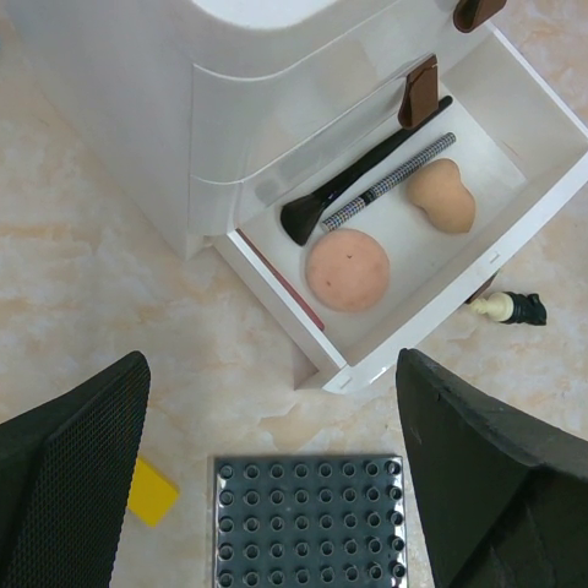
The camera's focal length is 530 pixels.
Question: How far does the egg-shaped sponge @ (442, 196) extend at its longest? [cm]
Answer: 5 cm

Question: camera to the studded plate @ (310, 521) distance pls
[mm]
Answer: 343 mm

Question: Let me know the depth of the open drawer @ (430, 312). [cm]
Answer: 31 cm

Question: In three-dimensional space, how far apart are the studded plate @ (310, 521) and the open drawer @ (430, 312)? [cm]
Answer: 16 cm

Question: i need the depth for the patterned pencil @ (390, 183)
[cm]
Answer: 39 cm

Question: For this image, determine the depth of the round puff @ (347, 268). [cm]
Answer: 36 cm

